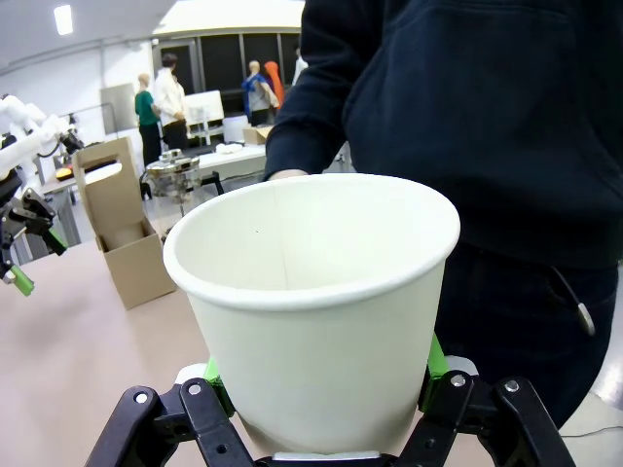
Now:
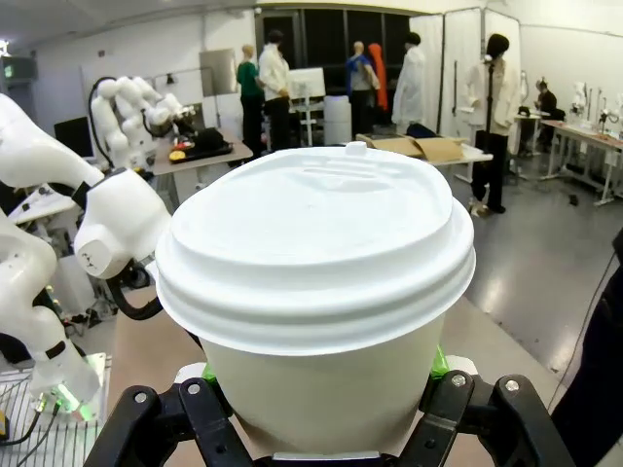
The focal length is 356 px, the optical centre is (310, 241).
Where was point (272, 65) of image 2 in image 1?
[166, 89]
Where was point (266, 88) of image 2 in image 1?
[161, 113]
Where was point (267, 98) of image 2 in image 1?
[163, 124]
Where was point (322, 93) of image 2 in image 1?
[220, 116]
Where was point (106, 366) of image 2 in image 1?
out of view
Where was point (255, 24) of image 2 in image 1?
[153, 56]
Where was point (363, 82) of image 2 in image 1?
[261, 101]
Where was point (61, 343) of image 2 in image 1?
out of view
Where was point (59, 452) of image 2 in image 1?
out of view
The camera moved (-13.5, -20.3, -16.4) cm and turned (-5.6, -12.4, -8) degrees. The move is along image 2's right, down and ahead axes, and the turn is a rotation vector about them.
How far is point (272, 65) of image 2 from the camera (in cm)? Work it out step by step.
In image 1: (166, 89)
Lens distortion: too large to triangulate
Depth ≈ 388.8 cm
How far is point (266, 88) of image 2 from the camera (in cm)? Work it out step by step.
In image 1: (161, 113)
Lens distortion: too large to triangulate
Depth ≈ 402.9 cm
